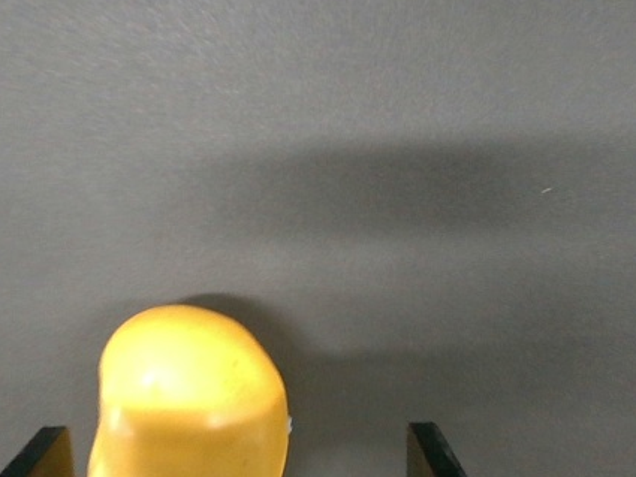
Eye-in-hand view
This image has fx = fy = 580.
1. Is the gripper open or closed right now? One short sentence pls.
The gripper is open.
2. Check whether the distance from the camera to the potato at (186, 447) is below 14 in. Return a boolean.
true
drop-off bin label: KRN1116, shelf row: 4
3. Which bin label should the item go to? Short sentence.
It should go to the bin labelled KRN1116.
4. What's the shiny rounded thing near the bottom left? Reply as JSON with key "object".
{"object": "smooth, glossy yellow-orange item, looks like a plastic fruit or vegetable"}
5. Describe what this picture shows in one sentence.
A glossy yellow-orange rounded object sits on a plain grey surface between two dark gripper fingertips at the bottom edge, with soft shadows across the surface.
